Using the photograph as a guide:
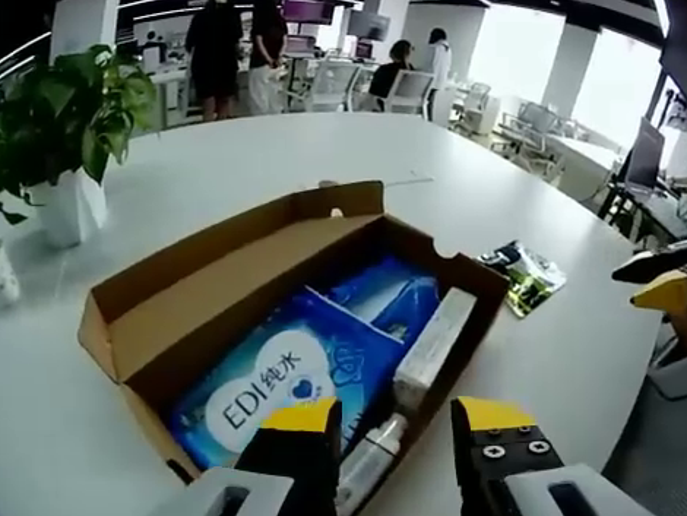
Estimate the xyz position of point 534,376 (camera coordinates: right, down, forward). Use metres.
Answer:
(0.203, 0.131, 0.272)

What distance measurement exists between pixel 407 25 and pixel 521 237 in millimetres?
7184

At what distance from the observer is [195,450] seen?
0.549ft

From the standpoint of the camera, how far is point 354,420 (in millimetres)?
193

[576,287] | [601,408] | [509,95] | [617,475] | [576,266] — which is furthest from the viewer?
[509,95]

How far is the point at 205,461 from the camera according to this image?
0.162 m

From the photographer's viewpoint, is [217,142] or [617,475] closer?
[617,475]

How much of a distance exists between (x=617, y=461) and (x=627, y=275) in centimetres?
20.5

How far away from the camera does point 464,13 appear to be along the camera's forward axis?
4367 mm

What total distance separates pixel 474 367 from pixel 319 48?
3.897m

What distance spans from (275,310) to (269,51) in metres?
2.759

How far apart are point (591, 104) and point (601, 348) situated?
5.156 metres

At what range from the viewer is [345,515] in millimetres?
149

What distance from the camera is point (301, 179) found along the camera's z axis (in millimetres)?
578

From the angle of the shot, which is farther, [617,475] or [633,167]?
[633,167]

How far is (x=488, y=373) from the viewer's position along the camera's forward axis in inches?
10.89

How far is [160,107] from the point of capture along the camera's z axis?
2.329m

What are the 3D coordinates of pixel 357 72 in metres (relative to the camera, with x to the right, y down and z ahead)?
(0.056, -1.647, 2.402)

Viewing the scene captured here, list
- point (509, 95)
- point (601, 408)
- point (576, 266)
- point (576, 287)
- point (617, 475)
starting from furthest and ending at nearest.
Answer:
point (509, 95) > point (576, 266) > point (576, 287) > point (601, 408) > point (617, 475)

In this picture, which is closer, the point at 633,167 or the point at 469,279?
the point at 469,279

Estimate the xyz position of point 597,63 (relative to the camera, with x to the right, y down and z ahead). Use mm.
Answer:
(3744, -3171, 2859)

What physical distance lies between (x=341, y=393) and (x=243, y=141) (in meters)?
0.713

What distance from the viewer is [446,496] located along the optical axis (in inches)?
7.11
